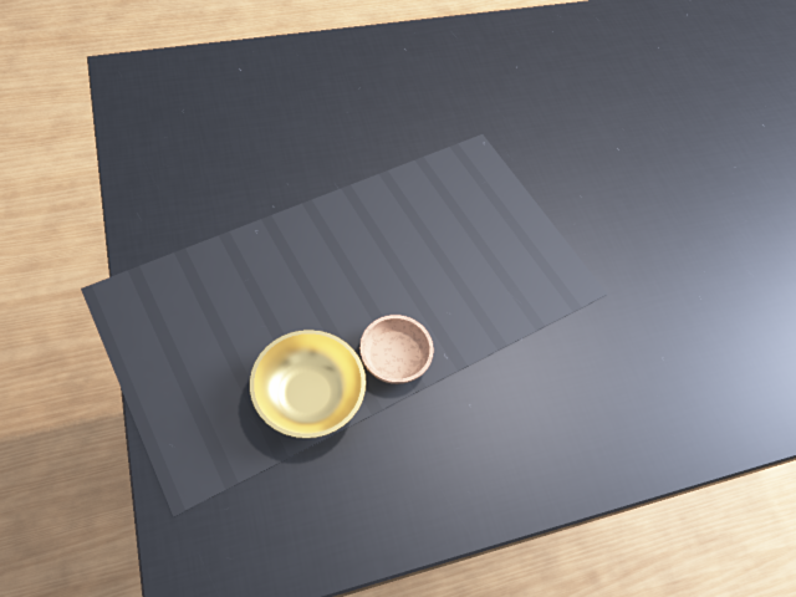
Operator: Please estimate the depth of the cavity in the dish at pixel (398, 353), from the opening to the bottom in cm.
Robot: 1.3 cm
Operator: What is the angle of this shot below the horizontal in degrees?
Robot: 61 deg
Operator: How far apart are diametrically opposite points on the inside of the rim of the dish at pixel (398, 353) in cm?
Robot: 5.1 cm
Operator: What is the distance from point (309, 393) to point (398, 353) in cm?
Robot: 7.7 cm
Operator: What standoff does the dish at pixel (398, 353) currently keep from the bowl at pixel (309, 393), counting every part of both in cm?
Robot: 0.7 cm
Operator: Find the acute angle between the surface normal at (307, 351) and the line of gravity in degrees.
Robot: 49 deg
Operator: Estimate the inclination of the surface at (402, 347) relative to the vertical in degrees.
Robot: 90 deg
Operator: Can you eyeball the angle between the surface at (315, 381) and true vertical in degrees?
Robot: 90 deg
